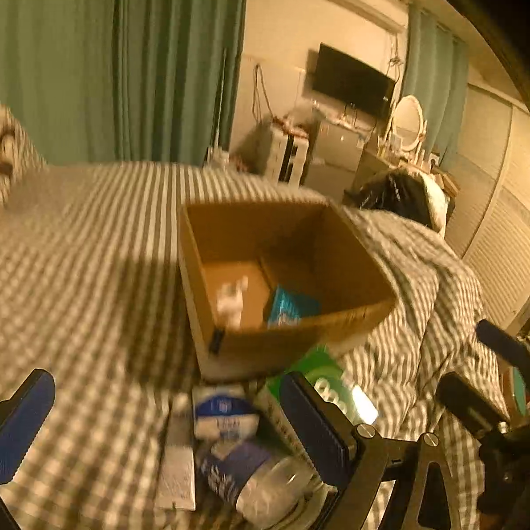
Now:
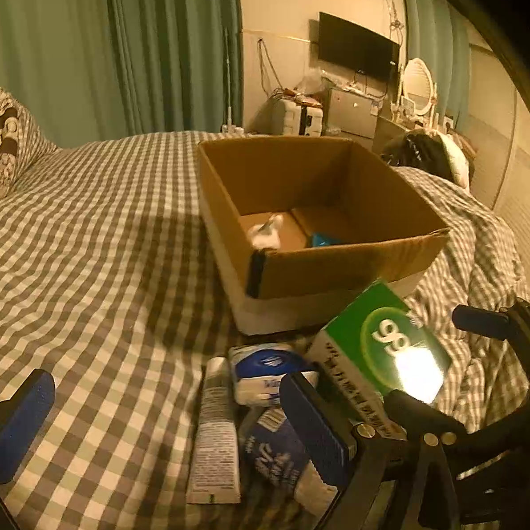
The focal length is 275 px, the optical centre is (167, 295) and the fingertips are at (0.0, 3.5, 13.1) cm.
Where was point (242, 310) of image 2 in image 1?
[205, 358]
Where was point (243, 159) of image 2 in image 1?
[221, 220]
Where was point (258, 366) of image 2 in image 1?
[212, 410]
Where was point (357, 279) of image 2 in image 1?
[303, 343]
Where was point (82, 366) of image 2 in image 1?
[73, 400]
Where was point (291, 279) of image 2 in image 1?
[245, 346]
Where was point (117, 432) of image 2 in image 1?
[104, 453]
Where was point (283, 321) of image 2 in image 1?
[238, 370]
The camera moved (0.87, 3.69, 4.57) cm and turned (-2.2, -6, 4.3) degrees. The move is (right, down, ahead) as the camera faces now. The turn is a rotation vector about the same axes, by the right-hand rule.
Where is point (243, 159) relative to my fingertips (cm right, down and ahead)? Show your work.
Same point in image 1: (221, 220)
Lens distortion: too large to triangulate
Depth by eye ~ 27.8 cm
Right of the camera ~ 8.7 cm
Down from the camera ~ -15.5 cm
From the fingertips = (right, down, depth) - fingertips = (8.7, -15.5, 27.8) - (0.0, 3.5, 13.1) = (8.7, -19.0, 14.7) cm
Would closing now pinch that exact spot? no
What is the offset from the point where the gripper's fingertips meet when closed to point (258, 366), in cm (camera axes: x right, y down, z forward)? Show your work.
Same point in image 1: (212, 410)
Lens distortion: too large to triangulate
Depth by eye ~ 16.4 cm
Right of the camera ~ 5.8 cm
Down from the camera ~ 4.6 cm
From the fingertips = (right, down, depth) - fingertips = (5.8, 4.6, 16.4) - (0.0, 3.5, 13.1) = (5.8, 1.1, 3.3) cm
Would closing now pinch that exact spot? no
